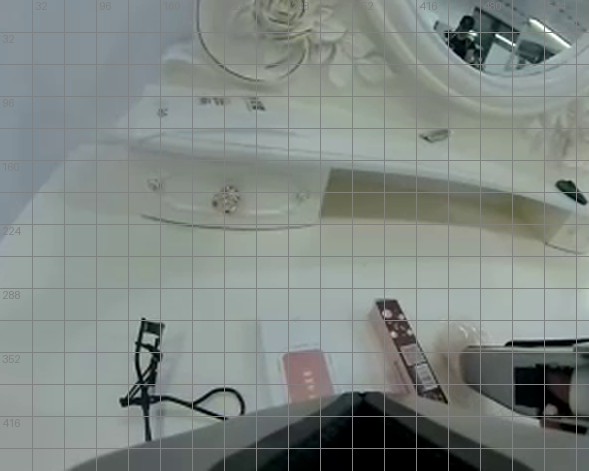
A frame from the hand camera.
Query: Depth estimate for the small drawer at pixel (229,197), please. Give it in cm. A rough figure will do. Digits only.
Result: 25
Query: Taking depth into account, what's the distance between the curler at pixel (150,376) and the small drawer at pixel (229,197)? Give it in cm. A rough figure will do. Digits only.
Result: 15
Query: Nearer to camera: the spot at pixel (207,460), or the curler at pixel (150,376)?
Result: spot at pixel (207,460)
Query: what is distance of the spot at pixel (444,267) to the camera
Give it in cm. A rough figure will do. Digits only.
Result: 29
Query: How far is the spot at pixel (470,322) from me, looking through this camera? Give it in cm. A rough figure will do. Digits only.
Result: 24
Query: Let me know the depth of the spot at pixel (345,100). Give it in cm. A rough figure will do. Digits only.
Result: 33
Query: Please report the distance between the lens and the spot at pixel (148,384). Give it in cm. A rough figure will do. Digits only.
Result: 16
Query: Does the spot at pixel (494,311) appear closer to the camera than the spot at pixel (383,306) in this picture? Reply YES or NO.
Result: NO
